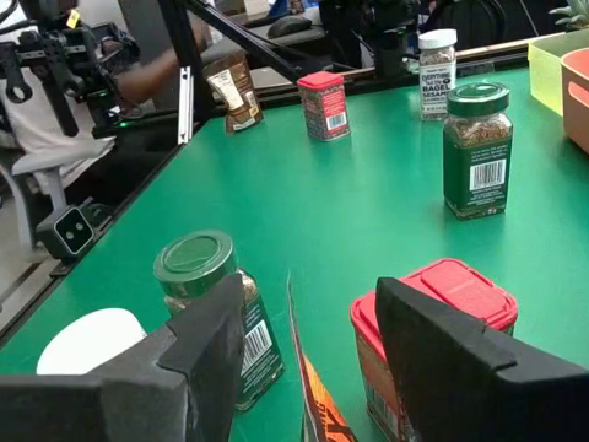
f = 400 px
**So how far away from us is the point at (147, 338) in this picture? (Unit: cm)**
6.8 cm or so.

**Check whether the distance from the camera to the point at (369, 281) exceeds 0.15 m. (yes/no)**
Yes

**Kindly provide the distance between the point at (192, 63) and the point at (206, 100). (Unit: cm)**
Looks like 7.2 cm.

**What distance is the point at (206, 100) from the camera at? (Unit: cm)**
Around 77.1 cm.

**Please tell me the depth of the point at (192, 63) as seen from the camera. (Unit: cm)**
73.5 cm from the camera.

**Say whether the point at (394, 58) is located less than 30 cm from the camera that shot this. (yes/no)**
No

